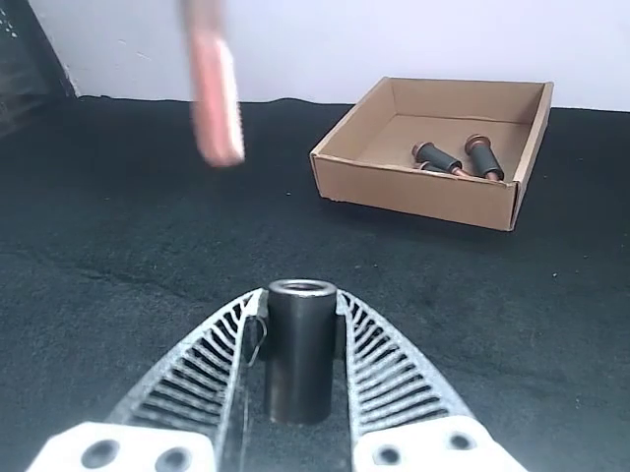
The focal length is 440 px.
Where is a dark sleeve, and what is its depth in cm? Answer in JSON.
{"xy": [300, 350], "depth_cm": 12.1}
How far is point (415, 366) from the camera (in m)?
0.10
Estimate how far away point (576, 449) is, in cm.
19.1
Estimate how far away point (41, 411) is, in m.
0.25
